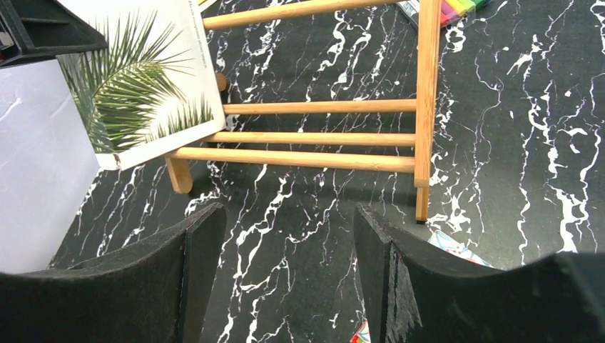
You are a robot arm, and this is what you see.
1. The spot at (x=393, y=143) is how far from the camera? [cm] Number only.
34.9
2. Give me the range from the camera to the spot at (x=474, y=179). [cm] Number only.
34.4
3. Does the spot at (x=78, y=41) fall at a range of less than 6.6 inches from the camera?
no
